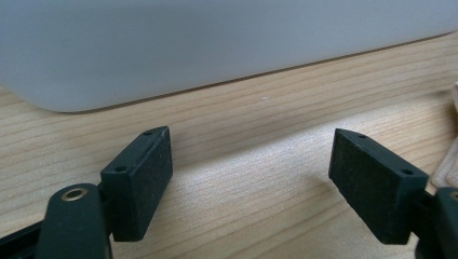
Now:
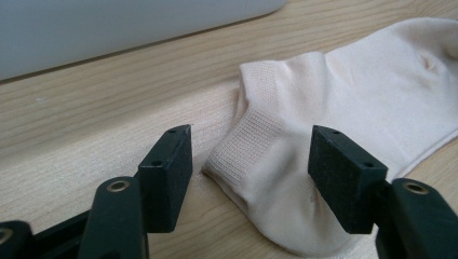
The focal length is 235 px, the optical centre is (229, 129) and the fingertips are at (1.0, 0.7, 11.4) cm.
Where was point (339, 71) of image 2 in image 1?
out of view
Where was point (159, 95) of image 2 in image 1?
[367, 105]
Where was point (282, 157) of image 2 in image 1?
out of view
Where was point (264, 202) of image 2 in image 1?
out of view
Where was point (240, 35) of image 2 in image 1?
[426, 52]
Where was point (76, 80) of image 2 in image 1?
[289, 84]
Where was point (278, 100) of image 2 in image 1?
out of view
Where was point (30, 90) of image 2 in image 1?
[256, 89]
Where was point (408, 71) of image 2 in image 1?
out of view
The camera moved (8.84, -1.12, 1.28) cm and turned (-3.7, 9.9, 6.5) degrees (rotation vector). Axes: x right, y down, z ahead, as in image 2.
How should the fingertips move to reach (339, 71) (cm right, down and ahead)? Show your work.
In image 1: out of view, so can't triangulate
Depth ≈ 14.0 cm
Right of the camera = (x − centre x) × depth / focal length = (339 − 229) × 14.0 / 235 = 6.6 cm
Down from the camera = (y − centre y) × depth / focal length = (71 − 129) × 14.0 / 235 = -3.5 cm
Offset = (right, down, depth) − fingertips = (6.6, -3.5, 14.0) − (1.0, 0.7, 11.4) = (5.6, -4.2, 2.6) cm
Between the fingers? no
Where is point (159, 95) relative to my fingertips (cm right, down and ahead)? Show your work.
In image 1: (367, 105)
Lens distortion: small
With the camera's turn undone = (367, 105) rotated by (3.7, -9.9, -6.5) degrees = (314, 80)
Parallax in x = 314 − 159 = 155 px
Pixels from centre = 314 − 229 = 85 px
Depth = (focal length × move right − pixels from centre × move ahead) / parallax = (235 × 8.84 − 85 × 1.28) / 155 = (2077.4 − 108.8) / 155 = 1968.6 / 155 = 12.7 cm
Right of the camera = (x − centre x) × depth / focal length = (159 − 229) × 12.7 / 235 = -3.8 cm
Down from the camera = (y − centre y) × depth / focal length = (95 − 129) × 12.7 / 235 = -1.8 cm
Offset = (right, down, depth) − fingertips = (-3.8, -1.8, 12.7) − (1.0, 0.7, 11.4) = (-4.8, -2.5, 1.3) cm
Between the fingers? no
